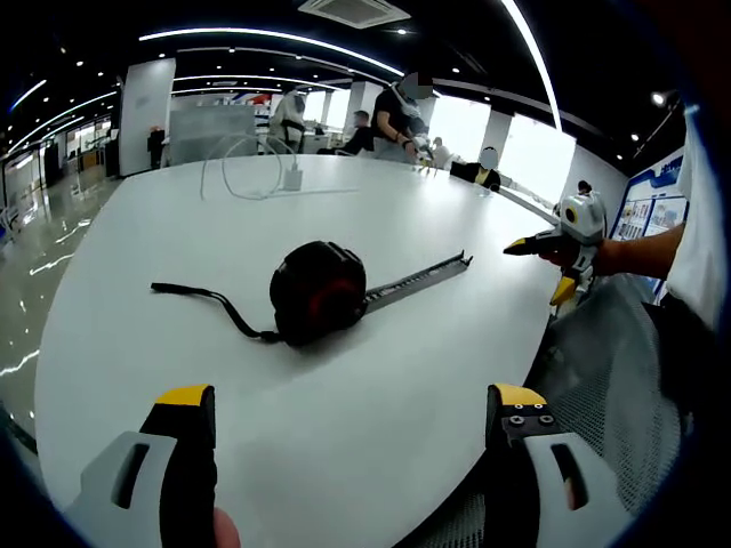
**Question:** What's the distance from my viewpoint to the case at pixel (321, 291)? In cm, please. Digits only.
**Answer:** 18.3

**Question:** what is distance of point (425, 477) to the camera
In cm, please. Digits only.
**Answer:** 13.0

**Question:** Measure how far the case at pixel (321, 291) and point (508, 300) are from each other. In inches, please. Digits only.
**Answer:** 13.0

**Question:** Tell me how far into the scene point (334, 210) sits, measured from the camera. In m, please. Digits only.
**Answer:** 0.508

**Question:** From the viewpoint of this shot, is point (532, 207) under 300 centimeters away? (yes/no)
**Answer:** Yes.

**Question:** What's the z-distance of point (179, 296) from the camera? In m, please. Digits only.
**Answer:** 0.221

